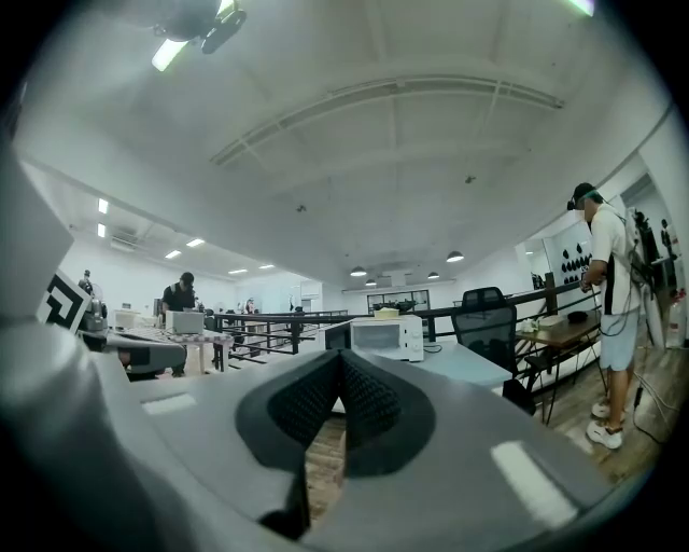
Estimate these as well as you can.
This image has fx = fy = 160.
Please determine whether the spot at pixel [227, 367] is closer to the camera than the spot at pixel [349, 152].
Yep
What is the distance between the camera and the microwave @ [387, 336]? Use a full sentence.
The distance from the camera to the microwave @ [387, 336] is 1.1 metres.
Depth estimate for the spot at pixel [454, 220], please. Use a full sentence.
From the look of it, the spot at pixel [454, 220] is 4.5 metres from the camera.
Tell me how far into the scene the spot at pixel [297, 177] sits, measured from the camera. Use a full sentence.
The spot at pixel [297, 177] lies at roughly 3.2 metres from the camera.
Tell me how far into the scene the spot at pixel [292, 159] sits, measured from the camera. Use a full sentence.
The spot at pixel [292, 159] has a depth from the camera of 2.8 metres.
